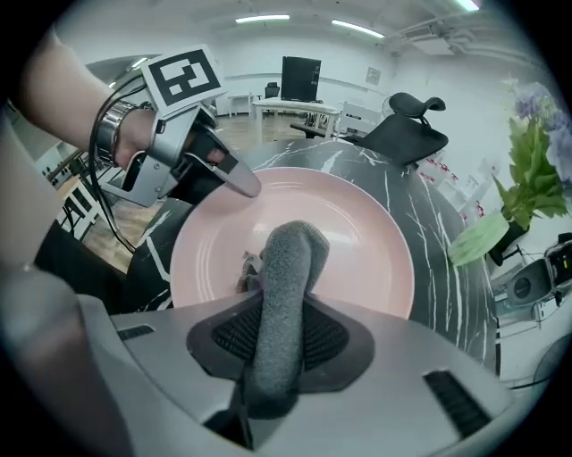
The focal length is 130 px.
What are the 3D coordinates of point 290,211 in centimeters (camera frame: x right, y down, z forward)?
(0.6, -2.2, 19.0)

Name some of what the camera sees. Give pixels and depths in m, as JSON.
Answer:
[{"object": "plate", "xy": [357, 233], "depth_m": 0.169}, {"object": "cloth", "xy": [284, 290], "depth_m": 0.086}]

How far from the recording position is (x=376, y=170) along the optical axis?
0.995 ft

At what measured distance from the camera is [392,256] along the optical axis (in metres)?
0.132

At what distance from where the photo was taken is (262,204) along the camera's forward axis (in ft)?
0.629

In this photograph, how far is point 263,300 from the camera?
8.6cm

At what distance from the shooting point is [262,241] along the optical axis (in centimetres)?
16.0

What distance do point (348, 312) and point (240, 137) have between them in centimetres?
331.1

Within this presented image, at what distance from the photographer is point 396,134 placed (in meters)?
0.495

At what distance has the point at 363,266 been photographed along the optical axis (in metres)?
0.142

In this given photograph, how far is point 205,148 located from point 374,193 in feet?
0.950

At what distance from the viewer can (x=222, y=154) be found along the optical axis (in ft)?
0.404

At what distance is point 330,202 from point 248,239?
13.2cm

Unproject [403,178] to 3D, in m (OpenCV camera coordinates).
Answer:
(0.335, -0.136, 0.303)

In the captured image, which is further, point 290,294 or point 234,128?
point 234,128

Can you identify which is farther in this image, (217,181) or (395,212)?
(395,212)

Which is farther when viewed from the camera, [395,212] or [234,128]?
[234,128]

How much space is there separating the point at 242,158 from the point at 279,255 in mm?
276
